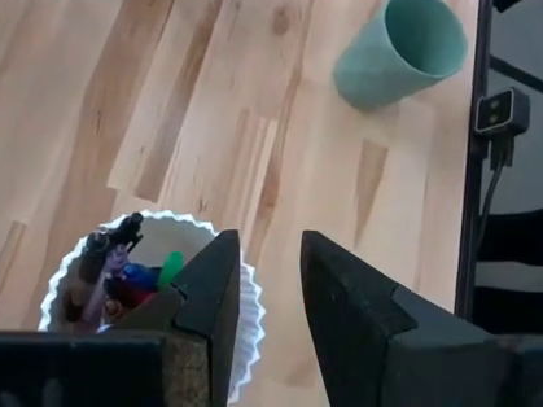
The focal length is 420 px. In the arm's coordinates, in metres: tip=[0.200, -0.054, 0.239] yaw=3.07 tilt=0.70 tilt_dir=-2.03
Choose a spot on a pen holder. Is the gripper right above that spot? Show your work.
Pen holder: at (380, 60)
Spot straight below the gripper: (158, 286)
Gap right in the picture: about 0.173 m
Gap up in the picture: about 0.191 m
Picture right, in the arm's axes = (cos(yaw), sin(yaw)) = (cos(3.07), sin(3.07)) = (-0.997, 0.072)
Picture up, in the arm's axes = (-sin(yaw), cos(yaw)) = (-0.072, -0.997)
Move = gap right * picture right + gap up * picture up = 0.173 * (-0.997, 0.072) + 0.191 * (-0.072, -0.997) = (-0.186, -0.178) m
Target = tip + move = (0.200, -0.054) + (-0.186, -0.178) = (0.014, -0.232) m
Length of the move = sqrt((-0.186)^2 + (-0.178)^2) = 0.257 m
Lined up (within 0.02 m)? 0.257 >= 0.02, so no
